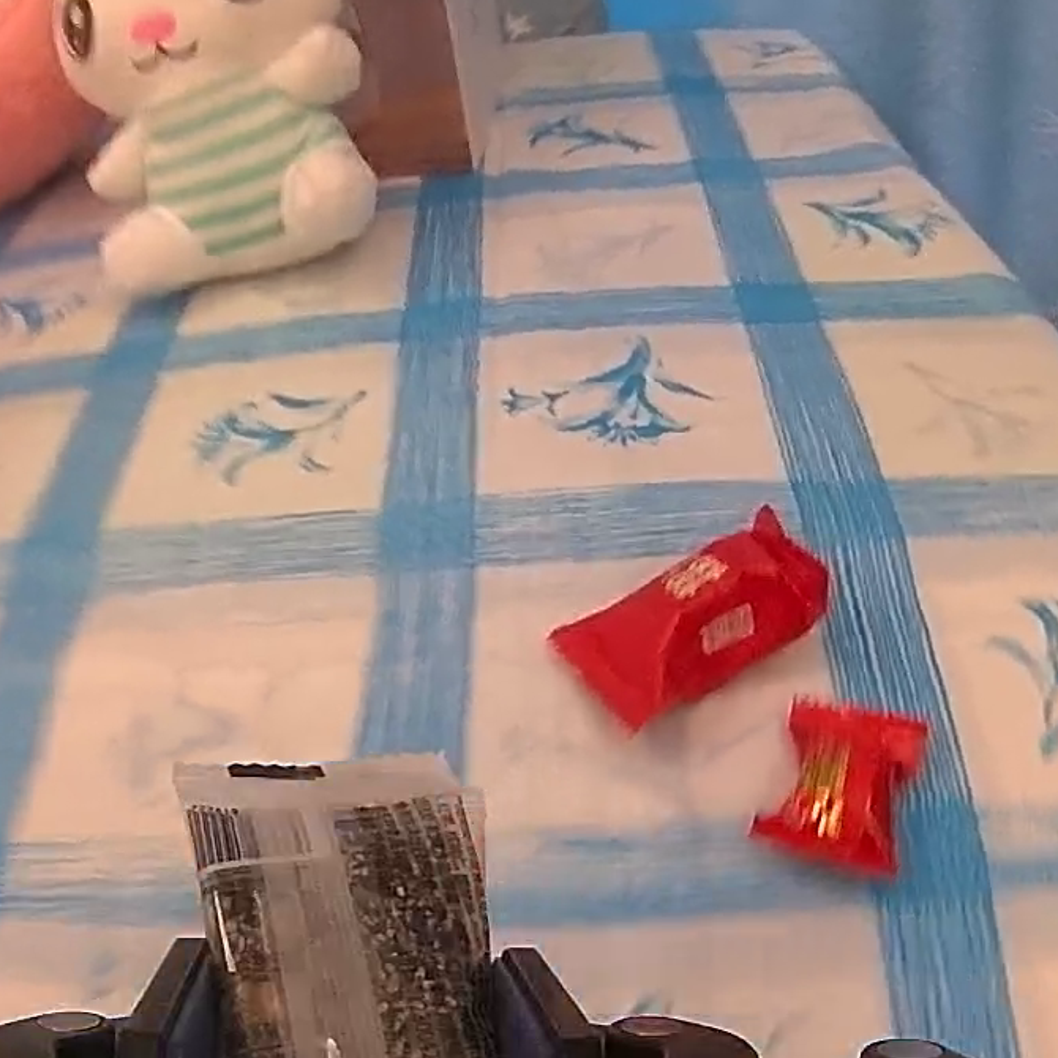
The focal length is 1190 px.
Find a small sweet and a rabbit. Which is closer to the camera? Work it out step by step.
Small sweet: at (749, 592), depth ≈ 27.0 cm
Rabbit: at (196, 22), depth ≈ 38.0 cm
Comparison: 27.0 < 38.0
Closer to the camera: small sweet
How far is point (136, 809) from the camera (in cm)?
29.6
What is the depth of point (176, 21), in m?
0.38
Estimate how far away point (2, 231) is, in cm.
54.8
